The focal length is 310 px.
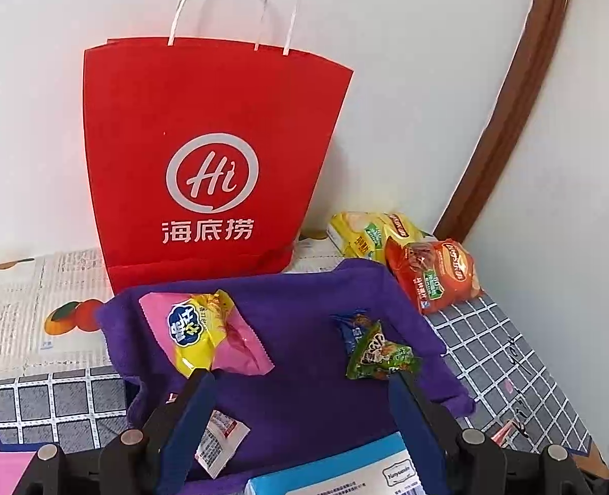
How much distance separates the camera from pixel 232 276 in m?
0.367

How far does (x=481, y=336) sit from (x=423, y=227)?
1.121ft

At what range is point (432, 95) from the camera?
46.1 centimetres

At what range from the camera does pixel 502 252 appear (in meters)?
0.615

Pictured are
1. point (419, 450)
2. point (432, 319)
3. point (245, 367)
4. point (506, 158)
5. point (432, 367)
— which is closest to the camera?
point (419, 450)

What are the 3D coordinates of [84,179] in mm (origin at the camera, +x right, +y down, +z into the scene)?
(-268, -95, 311)

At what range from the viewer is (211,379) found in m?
0.099

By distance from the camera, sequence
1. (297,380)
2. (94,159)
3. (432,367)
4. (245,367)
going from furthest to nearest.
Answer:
1. (432,367)
2. (297,380)
3. (245,367)
4. (94,159)

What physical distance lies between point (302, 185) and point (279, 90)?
0.109 m

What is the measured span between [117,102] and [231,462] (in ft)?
0.990

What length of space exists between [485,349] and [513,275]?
0.286m

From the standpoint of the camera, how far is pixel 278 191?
31.5cm

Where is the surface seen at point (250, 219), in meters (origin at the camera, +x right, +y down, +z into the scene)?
(-0.056, -0.030, 0.322)

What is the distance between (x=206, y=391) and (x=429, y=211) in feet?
2.237

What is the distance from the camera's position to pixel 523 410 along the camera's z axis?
0.318m

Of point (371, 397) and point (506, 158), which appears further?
point (506, 158)

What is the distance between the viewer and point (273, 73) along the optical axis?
0.228 metres

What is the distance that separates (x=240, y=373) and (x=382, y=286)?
224mm

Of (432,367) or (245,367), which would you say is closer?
(245,367)

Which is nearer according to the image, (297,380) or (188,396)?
(188,396)

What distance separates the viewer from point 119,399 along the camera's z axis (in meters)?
0.225

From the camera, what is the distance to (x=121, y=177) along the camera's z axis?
0.232 metres

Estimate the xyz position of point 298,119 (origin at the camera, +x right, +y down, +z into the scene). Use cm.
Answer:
(-0.5, -11.7, 26.7)
